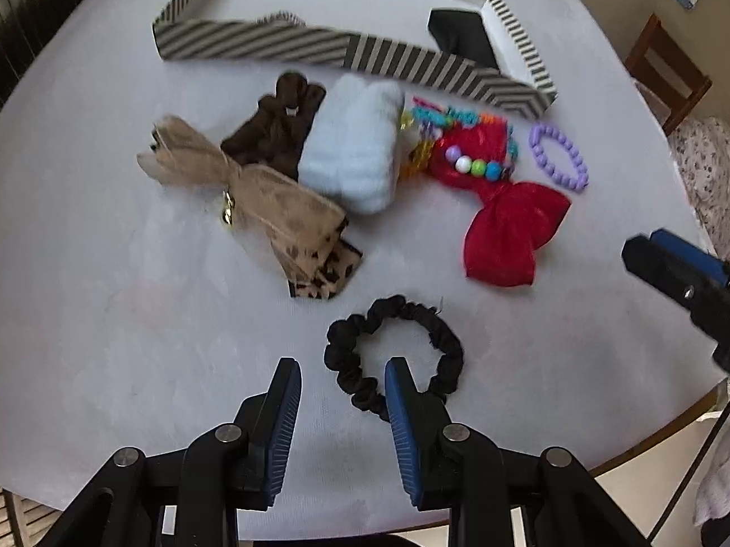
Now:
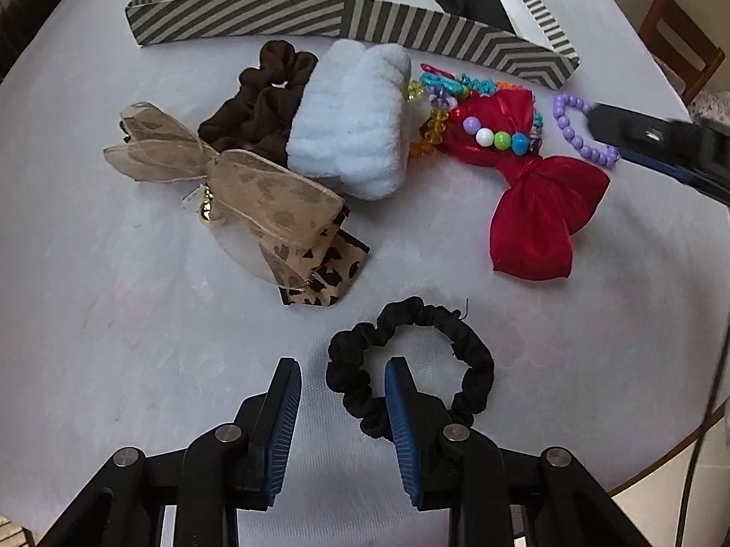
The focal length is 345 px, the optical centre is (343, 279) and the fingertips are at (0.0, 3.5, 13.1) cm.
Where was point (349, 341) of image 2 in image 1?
[344, 328]
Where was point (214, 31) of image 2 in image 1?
[233, 52]
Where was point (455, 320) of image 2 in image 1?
[432, 315]
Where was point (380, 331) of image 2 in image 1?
[370, 322]
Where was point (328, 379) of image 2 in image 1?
[326, 359]
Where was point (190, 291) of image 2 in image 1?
[209, 284]
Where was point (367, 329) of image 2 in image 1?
[359, 320]
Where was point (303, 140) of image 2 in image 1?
[311, 161]
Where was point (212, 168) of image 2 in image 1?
[235, 179]
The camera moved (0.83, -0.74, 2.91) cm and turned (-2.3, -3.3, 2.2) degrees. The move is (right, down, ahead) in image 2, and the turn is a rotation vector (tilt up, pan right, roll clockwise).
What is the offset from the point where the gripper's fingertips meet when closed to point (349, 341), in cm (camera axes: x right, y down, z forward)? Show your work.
Match in image 1: (344, 328)
Lens distortion: small
With the camera's turn undone = (344, 328) rotated by (2.3, 3.3, -2.2) degrees = (365, 314)
Shift in y = 314 - 341 = -27 px
Pixels from centre = 314 - 279 = 35 px
Depth = (focal length × move down - pixels from centre × move ahead) / shift = (345 × (-0.74) - 35 × 2.91) / (-27) = (-255.3 - 101.85) / (-27) = -357.15 / (-27) = 13.2 cm
Right of the camera = (x - centre x) × depth / focal length = (349 - 343) × 13.2 / 345 = 0.2 cm
Down from the camera = (y - centre y) × depth / focal length = (341 - 279) × 13.2 / 345 = 2.4 cm
Offset = (right, down, depth) - fingertips = (0.2, 2.4, 13.2) - (0.0, 3.5, 13.1) = (0.2, -1.1, 0.1) cm
Is that point where the fingertips would close? yes
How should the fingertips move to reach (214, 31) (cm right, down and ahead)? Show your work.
Match in image 1: (233, 52)
Lens distortion: too large to triangulate
Depth by eye ≈ 17.2 cm
Right of the camera ≈ -8.5 cm
Down from the camera ≈ -16.3 cm
Offset = (right, down, depth) - fingertips = (-8.5, -16.3, 17.2) - (0.0, 3.5, 13.1) = (-8.5, -19.8, 4.1) cm
Is that point where the fingertips would close? no
